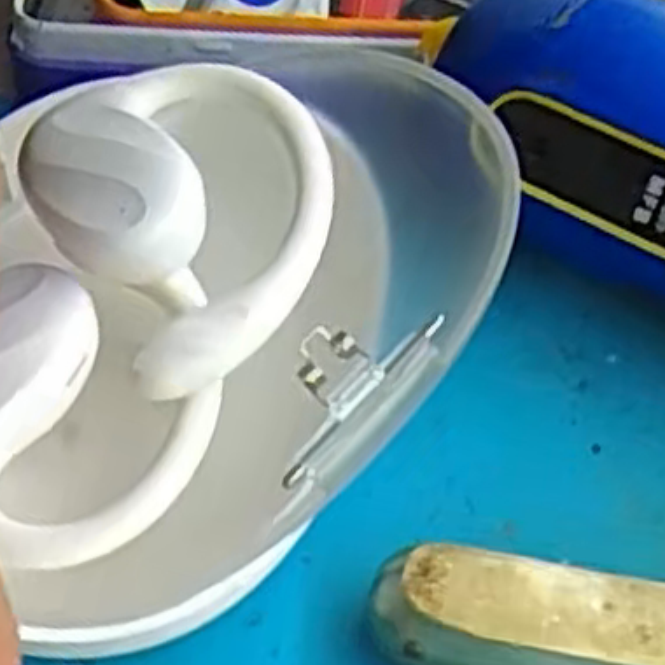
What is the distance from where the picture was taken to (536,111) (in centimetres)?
15.1

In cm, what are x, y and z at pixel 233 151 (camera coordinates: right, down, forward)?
(-1.3, -2.4, 15.8)

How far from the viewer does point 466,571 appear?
13.1 centimetres

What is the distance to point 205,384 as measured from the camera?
0.140m

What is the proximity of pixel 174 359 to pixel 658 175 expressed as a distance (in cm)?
6.1

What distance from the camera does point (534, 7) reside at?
0.160 m

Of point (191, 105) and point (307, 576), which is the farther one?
point (191, 105)

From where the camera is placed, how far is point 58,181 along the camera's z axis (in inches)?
5.72

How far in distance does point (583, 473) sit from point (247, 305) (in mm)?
49

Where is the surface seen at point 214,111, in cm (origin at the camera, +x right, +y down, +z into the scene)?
(-1.6, -3.0, 16.3)

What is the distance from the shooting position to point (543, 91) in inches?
5.95

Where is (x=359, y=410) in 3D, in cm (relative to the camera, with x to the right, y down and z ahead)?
(0.3, 0.8, 12.5)

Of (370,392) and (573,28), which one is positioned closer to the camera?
(370,392)

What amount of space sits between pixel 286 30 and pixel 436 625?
9.5 centimetres

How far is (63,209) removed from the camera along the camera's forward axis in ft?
0.468

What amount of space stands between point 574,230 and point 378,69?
35 millimetres

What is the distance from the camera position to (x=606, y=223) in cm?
14.9

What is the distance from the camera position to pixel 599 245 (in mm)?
153
